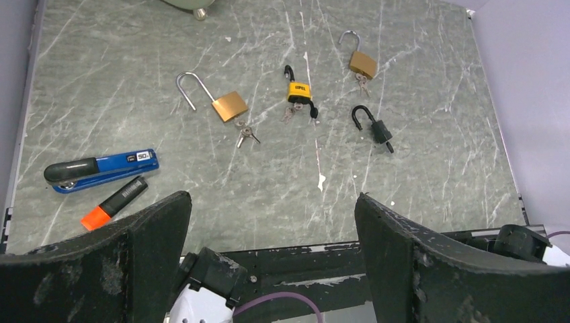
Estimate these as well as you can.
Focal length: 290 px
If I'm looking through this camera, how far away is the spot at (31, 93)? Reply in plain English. The depth is 46.7 centimeters.
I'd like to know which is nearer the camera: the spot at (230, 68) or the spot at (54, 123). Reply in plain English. I'd say the spot at (54, 123).
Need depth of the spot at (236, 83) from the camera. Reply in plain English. About 59.5 centimeters from the camera.
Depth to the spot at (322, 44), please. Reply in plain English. Looks like 69.7 centimeters.
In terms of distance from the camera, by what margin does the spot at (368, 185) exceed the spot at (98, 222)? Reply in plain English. Depth difference is 19.5 centimeters.
